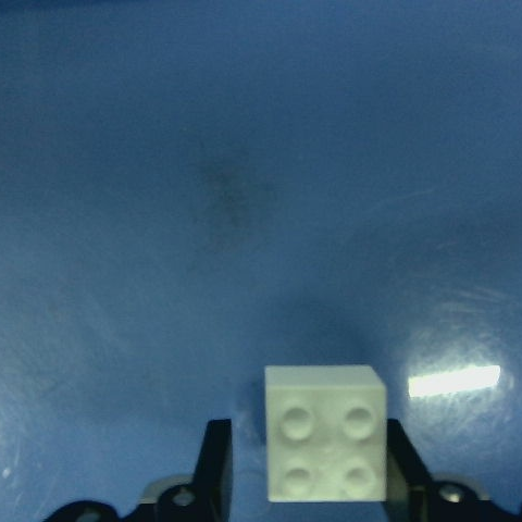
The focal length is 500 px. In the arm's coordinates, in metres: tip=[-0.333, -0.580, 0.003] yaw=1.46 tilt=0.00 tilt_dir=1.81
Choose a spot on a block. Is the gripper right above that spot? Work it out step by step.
Block: pixel (325, 410)
Going straight down, the gripper lands at: (308, 443)
Gap right in the picture ≈ 0.003 m
Gap up in the picture ≈ 0.020 m
Picture right, in the arm's axes = (cos(yaw), sin(yaw)) = (cos(1.46), sin(1.46)) = (0.111, 0.994)
Picture up, in the arm's axes = (-sin(yaw), cos(yaw)) = (-0.994, 0.111)
Move = gap right × picture right + gap up × picture up = 0.003 × (0.111, 0.994) + 0.020 × (-0.994, 0.111) = (-0.020, 0.005) m
New position = tip + move = (-0.333, -0.580) + (-0.020, 0.005) = (-0.353, -0.575) m
Length of the move = √((-0.020)² + 0.005²) = 0.021 m
Lined up (within 0.02 m)? 0.021 ≥ 0.02, so no
